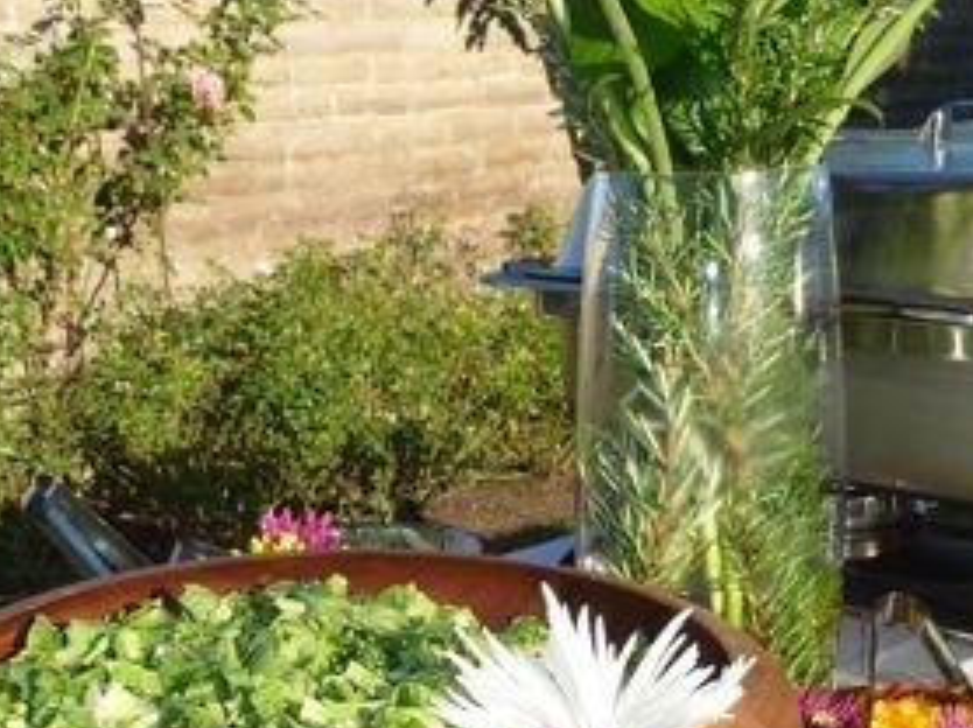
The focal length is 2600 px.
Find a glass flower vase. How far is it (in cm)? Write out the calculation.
Position in the image: (715, 400)
Opposite edges: (694, 173), (792, 677)
Size in the image = sqrt((792 - 694)**2 + (677 - 173)**2) = 513 px
Physical size ~ 22.5 cm
Distance from the camera = focal length * physical size / size in the image = 2600 * 22.5 / 513 = 114.0 cm
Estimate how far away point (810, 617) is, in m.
1.168
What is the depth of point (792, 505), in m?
1.143
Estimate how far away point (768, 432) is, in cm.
113.3
